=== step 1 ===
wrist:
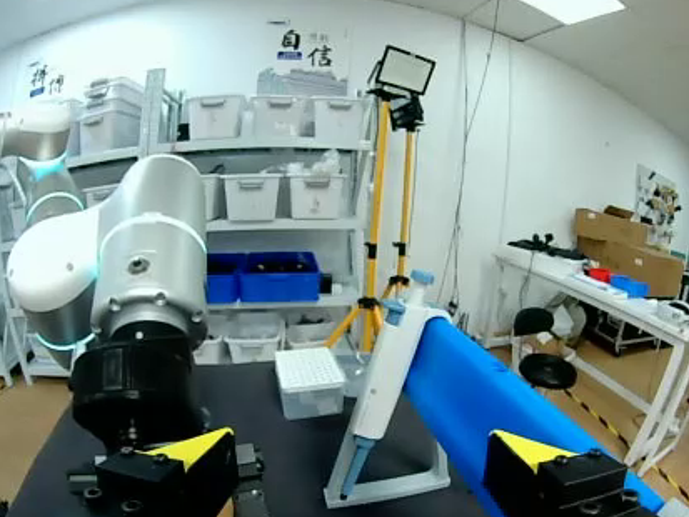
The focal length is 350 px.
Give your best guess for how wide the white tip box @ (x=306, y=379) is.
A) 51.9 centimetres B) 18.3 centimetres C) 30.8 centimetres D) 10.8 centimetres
D
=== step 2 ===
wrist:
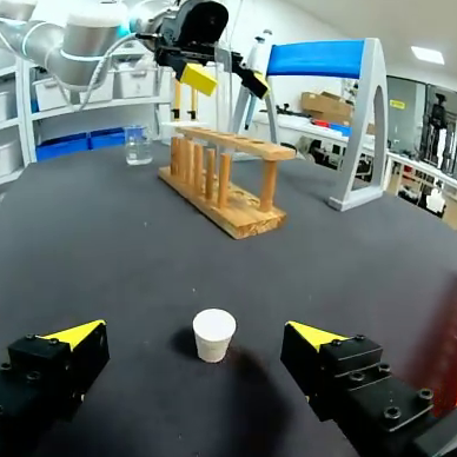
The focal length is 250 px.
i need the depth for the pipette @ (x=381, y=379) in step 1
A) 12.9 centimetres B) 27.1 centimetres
B
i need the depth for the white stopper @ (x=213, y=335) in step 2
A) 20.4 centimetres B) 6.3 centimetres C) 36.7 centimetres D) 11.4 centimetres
D
